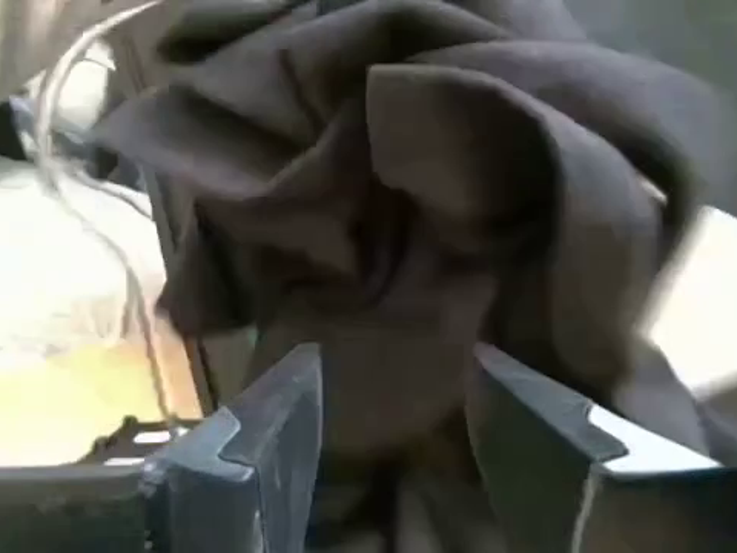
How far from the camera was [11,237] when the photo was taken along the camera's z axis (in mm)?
422

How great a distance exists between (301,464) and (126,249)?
0.432 meters

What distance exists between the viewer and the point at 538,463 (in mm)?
73

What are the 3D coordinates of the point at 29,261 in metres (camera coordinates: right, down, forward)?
(-0.298, -0.013, 0.425)

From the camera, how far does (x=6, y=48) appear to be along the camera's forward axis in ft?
1.395

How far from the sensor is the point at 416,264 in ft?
0.514

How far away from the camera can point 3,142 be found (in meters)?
0.507

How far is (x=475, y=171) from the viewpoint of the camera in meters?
0.133

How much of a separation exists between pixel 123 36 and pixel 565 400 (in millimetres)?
239

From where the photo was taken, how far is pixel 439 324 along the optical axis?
0.502 feet

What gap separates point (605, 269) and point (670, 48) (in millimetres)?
111

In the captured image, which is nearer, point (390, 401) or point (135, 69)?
point (390, 401)

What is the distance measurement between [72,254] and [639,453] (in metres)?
0.482

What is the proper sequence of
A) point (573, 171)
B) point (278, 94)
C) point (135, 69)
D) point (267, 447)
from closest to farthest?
point (267, 447) → point (573, 171) → point (278, 94) → point (135, 69)

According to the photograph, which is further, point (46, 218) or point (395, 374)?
point (46, 218)

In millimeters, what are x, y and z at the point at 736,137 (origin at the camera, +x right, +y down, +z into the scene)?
(131, -50, 183)

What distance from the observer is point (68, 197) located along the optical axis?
1.501 ft

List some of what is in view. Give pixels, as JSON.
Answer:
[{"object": "black towel", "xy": [447, 200]}]
